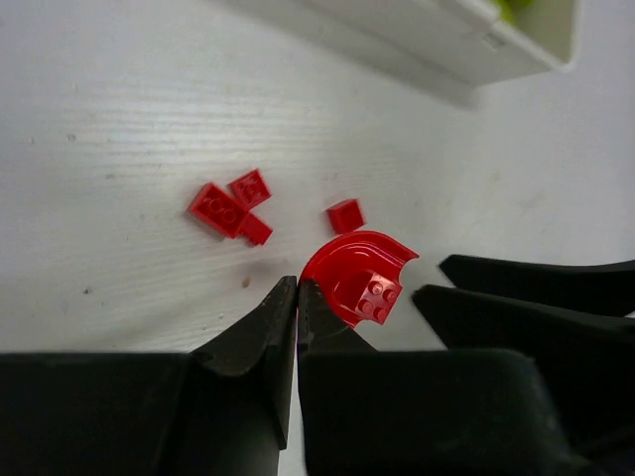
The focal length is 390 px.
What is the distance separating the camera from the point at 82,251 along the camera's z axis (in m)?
0.158

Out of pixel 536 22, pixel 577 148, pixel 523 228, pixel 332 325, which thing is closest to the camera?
pixel 332 325

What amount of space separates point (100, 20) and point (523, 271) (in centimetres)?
23.3

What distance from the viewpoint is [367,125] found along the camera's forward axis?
235 millimetres

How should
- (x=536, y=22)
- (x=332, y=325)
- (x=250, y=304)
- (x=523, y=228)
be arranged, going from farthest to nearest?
(x=523, y=228) → (x=536, y=22) → (x=250, y=304) → (x=332, y=325)

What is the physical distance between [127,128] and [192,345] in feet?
0.336

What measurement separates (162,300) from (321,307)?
9.8 cm

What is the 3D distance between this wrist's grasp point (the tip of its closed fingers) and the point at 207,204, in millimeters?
62

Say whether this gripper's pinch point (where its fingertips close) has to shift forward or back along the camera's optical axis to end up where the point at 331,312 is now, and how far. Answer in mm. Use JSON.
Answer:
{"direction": "back", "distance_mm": 43}

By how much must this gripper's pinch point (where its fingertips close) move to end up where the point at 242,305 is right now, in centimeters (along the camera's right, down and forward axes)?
(-3.4, 1.6, 4.8)

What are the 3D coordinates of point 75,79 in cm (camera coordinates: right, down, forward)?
(-9.8, -6.6, 15.4)

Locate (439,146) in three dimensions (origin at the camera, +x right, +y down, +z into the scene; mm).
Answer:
(83, -68, 270)

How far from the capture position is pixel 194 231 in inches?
7.19

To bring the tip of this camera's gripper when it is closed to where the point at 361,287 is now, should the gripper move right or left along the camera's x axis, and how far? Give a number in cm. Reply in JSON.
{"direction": "right", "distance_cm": 2.1}

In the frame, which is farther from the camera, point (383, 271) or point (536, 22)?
point (536, 22)

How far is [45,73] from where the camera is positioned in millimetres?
148

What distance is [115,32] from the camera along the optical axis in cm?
16.0

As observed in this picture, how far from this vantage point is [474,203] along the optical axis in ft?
0.968

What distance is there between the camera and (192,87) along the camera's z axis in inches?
7.03

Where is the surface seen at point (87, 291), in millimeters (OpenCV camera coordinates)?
(-97, 20, 160)

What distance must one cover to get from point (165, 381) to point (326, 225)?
7.58 inches

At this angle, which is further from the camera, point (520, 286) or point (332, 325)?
point (520, 286)

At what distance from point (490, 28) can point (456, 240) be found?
139 mm

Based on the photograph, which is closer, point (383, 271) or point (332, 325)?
point (332, 325)

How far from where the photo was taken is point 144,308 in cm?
17.2

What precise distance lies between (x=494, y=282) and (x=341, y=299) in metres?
0.116

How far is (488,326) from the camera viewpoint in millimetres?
164
